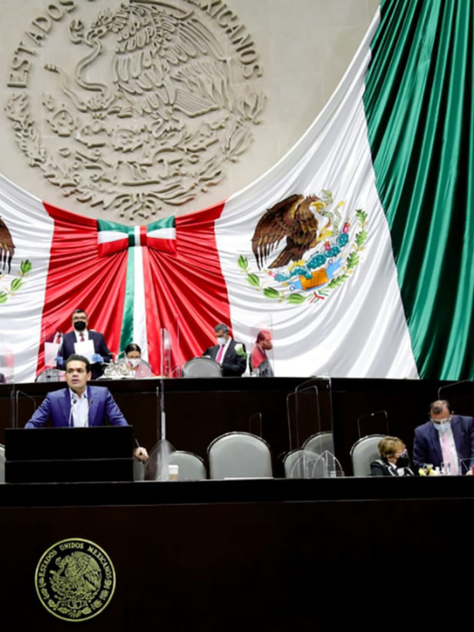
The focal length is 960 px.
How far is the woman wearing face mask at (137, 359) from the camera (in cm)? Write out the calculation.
Endpoints: (129, 343), (148, 377)
Physical size ~ 36.3 cm
Size in the image = sqrt((148 - 129)**2 + (377 - 343)**2) = 39 px
Distance from the camera = focal length * physical size / size in the image = 960 * 36.3 / 39 = 893.5 cm
